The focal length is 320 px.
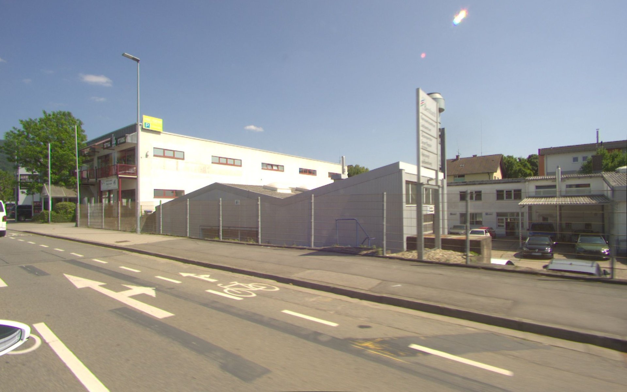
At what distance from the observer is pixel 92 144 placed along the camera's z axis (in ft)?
125

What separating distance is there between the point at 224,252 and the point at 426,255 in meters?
6.19

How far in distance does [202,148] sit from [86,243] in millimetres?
23373

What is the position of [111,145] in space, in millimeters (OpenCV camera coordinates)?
(-20275, -5422, 32138)

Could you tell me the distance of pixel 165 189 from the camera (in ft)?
107

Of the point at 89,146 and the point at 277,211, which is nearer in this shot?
the point at 277,211

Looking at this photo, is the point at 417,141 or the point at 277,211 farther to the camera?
the point at 277,211

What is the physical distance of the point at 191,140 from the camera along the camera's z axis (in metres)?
35.0

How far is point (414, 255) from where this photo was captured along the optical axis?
903cm

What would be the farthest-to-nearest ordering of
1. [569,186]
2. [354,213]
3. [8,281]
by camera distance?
[569,186] > [354,213] > [8,281]

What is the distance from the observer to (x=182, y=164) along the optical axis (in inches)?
1341

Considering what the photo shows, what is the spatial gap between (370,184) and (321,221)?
3303 mm

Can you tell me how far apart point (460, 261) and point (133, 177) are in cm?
3051

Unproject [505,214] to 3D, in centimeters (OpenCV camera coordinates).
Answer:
(2686, 173, 4487)

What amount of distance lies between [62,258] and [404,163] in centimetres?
1271

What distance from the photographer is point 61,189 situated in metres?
31.6

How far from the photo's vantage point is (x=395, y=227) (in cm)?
1379

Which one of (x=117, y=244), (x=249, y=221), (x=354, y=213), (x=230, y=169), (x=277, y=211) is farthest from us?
(x=230, y=169)

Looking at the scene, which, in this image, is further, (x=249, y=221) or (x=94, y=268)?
(x=249, y=221)

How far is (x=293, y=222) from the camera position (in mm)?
17393

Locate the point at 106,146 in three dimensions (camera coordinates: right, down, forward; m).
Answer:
(-21.26, -5.45, 32.82)

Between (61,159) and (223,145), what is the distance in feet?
52.3

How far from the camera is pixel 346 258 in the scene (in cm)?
866
